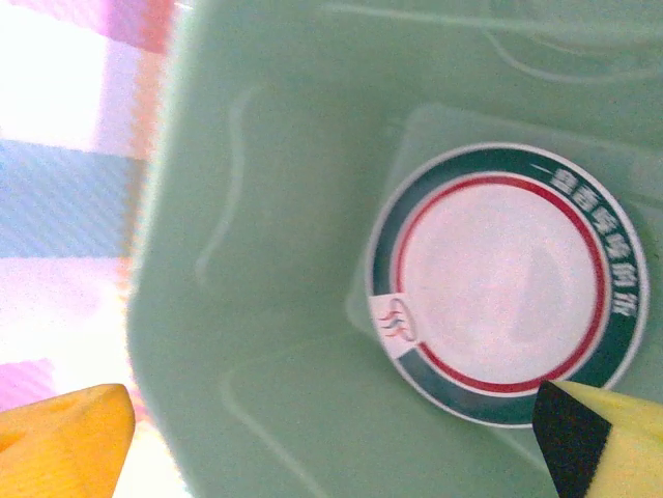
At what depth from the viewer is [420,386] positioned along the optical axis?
293 mm

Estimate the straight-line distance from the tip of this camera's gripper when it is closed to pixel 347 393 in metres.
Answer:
0.204

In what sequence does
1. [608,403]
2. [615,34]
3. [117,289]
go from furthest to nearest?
[117,289], [615,34], [608,403]

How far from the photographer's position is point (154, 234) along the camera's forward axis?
24.3 centimetres

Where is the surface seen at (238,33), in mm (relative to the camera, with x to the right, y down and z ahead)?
(-46, -114, 213)

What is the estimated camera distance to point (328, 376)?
0.298 m

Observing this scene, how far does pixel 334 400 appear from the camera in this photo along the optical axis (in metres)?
0.275

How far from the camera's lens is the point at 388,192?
34.6cm

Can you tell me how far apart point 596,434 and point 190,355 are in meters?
0.241

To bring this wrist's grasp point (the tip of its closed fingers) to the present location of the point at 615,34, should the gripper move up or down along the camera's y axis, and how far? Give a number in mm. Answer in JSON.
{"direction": "up", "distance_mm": 102}

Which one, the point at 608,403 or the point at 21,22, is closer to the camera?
the point at 608,403

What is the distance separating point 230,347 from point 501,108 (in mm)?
241

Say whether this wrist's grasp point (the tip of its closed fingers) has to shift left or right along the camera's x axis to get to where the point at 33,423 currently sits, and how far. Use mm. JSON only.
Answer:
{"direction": "left", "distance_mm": 54}

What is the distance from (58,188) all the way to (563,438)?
356mm

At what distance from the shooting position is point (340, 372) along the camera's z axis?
305mm

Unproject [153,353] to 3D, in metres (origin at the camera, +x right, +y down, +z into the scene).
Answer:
(-0.110, 0.065, 0.257)

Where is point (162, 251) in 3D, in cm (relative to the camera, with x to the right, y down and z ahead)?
(-10.1, 0.1, 25.0)

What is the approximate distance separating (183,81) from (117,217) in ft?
0.588

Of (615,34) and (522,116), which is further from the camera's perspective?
(522,116)

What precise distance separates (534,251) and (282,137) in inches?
6.87

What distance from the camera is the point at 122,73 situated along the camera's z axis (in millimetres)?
322

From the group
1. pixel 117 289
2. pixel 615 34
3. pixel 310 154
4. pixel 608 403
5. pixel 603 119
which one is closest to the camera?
pixel 608 403

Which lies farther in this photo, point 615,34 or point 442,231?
point 442,231

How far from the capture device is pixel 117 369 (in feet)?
1.255

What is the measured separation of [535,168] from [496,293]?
0.082 m

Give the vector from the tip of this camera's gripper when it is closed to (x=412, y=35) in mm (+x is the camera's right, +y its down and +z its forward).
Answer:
(38, -132, 90)

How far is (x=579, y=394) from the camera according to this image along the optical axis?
81 mm
